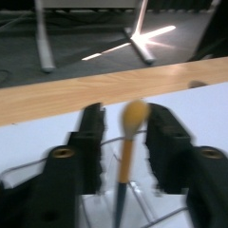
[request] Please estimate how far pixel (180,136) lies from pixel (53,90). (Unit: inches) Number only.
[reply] 12.1
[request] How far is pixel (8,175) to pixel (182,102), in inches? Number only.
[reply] 11.1
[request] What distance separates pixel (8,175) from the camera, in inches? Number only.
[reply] 8.8
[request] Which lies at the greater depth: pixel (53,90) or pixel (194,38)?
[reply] pixel (194,38)
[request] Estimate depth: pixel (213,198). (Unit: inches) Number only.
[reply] 2.2
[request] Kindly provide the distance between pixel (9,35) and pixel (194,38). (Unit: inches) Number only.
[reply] 62.7
